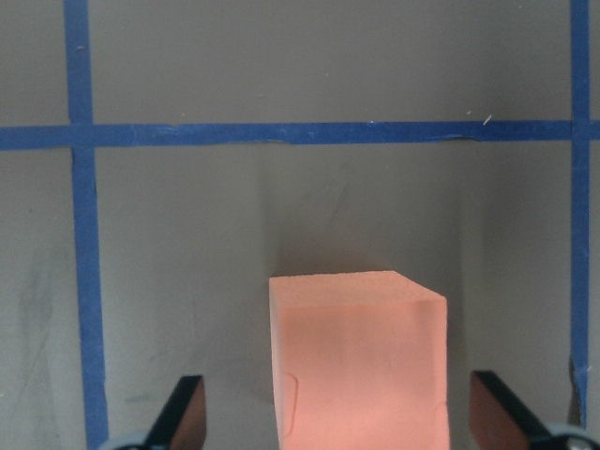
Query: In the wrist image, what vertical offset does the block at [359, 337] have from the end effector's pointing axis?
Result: up 21 millimetres
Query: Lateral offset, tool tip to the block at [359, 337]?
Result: right 8 millimetres
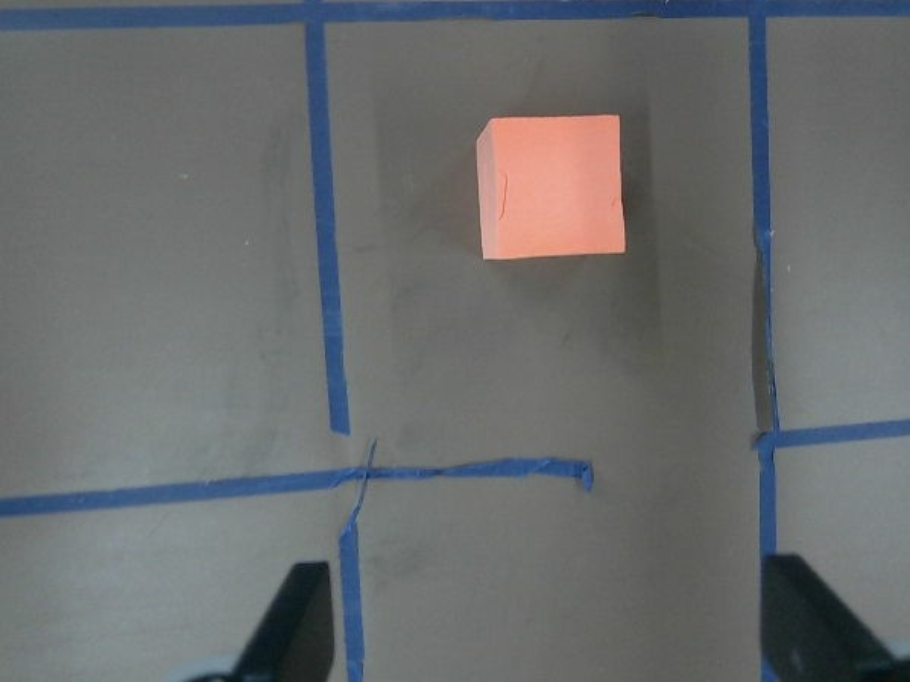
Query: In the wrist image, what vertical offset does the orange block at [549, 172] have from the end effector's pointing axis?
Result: up 107 millimetres
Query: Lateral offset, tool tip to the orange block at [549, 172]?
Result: right 13 millimetres
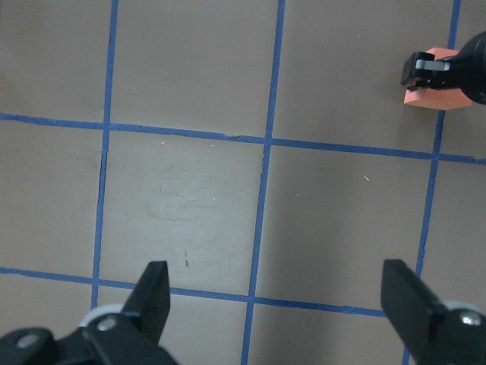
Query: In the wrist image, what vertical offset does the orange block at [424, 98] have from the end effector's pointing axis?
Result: up 81 millimetres
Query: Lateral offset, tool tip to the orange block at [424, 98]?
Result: right 204 millimetres
